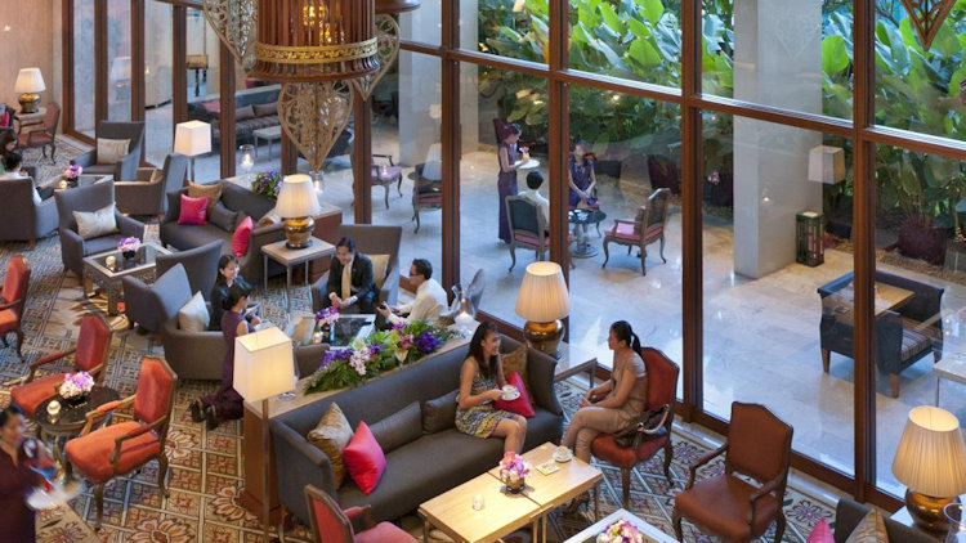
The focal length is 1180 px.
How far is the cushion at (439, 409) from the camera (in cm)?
878.1
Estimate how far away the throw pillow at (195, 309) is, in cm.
1046.9
